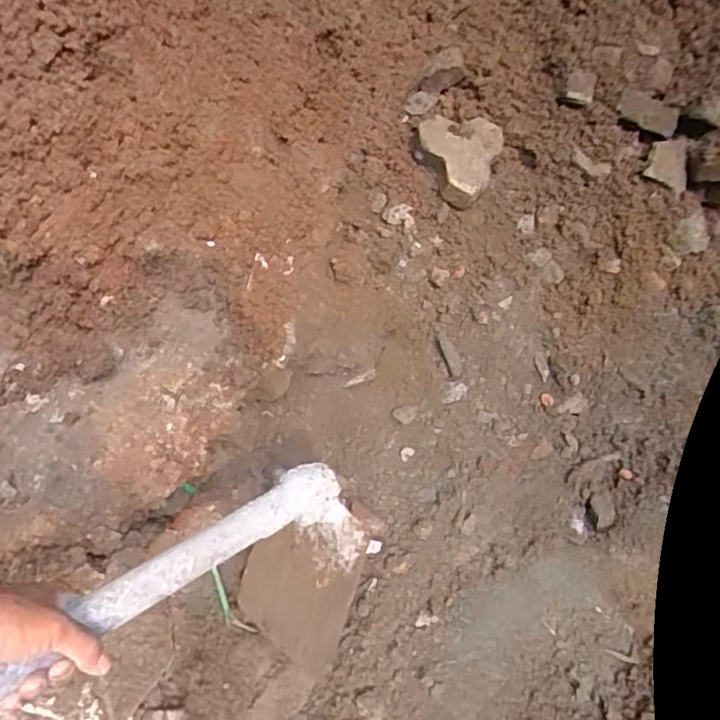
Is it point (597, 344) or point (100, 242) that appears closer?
point (100, 242)

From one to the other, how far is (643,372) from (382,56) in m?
0.823

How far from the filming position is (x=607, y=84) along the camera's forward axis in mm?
1062

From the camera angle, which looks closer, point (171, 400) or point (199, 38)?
point (171, 400)

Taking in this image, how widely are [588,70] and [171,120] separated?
80.1cm

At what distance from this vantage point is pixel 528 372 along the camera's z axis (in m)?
1.065

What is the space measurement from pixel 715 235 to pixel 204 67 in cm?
110.4

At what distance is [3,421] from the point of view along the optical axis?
81.6 cm

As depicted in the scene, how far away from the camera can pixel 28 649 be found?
0.408m

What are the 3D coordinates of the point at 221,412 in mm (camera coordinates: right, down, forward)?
(-199, 75, 802)

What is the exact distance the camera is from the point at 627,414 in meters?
1.050

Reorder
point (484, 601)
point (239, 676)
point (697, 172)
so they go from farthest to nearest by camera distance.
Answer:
point (697, 172)
point (484, 601)
point (239, 676)

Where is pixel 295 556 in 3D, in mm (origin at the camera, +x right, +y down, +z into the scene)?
(-83, 255, 727)

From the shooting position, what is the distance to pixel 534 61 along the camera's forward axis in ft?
3.597

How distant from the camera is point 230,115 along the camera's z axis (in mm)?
1104

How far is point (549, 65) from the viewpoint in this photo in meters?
1.091

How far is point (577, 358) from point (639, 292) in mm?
176

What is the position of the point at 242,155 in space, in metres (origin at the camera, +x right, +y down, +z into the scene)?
(-0.227, -0.396, 1.086)

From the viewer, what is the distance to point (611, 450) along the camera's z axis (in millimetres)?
1026

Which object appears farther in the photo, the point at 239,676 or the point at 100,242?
the point at 100,242

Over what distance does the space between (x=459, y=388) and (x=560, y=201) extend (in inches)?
16.72

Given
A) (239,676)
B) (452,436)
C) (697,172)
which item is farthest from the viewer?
(697,172)

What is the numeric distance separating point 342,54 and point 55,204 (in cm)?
64.9
